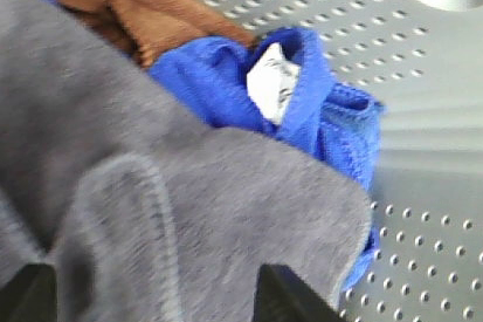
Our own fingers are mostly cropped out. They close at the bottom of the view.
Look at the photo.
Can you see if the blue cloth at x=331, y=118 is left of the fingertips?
Nope.

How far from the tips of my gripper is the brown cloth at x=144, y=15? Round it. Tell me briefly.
My estimate: 6 inches.

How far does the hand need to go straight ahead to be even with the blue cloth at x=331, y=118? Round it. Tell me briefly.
6 inches ahead.

